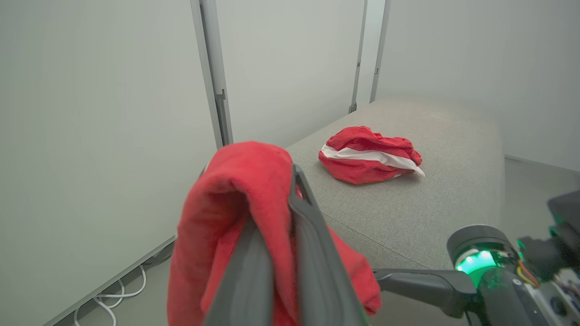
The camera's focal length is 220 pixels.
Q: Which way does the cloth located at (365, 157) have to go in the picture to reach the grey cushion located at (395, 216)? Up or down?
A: down
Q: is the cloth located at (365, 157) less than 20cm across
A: yes
